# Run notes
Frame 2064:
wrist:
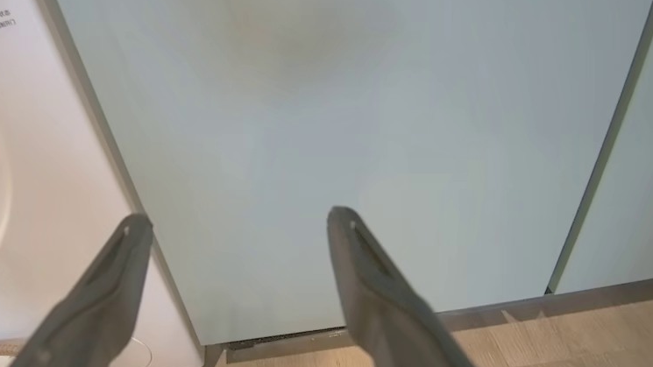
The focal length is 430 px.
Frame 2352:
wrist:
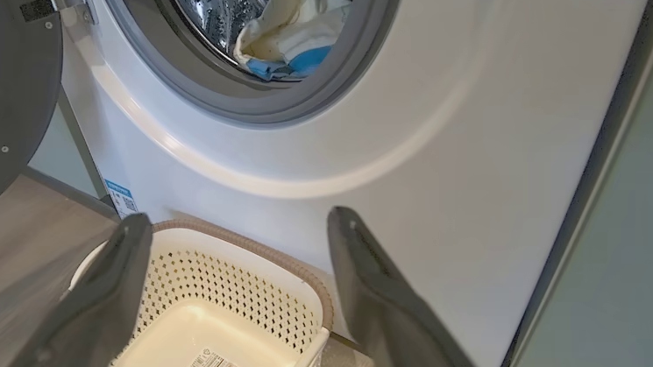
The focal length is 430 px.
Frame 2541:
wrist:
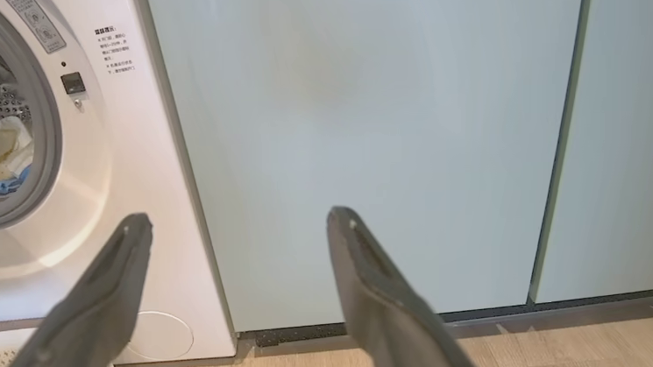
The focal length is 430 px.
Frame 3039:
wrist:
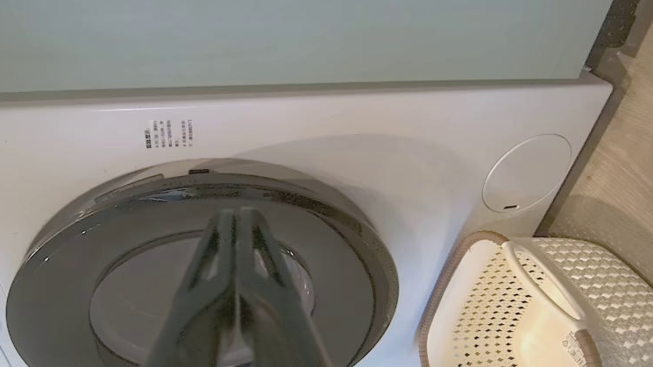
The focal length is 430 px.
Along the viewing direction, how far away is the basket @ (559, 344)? 24.5 in
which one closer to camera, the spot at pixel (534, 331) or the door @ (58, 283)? the door @ (58, 283)
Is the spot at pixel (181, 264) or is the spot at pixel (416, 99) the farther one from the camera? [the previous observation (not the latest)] the spot at pixel (181, 264)
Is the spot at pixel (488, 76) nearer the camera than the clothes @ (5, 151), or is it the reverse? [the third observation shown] the spot at pixel (488, 76)
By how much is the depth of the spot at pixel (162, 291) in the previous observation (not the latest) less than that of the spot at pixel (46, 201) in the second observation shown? 10.6 in
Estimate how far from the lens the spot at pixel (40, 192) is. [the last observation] 14.6 in
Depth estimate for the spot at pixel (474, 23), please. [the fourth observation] 15.9 in
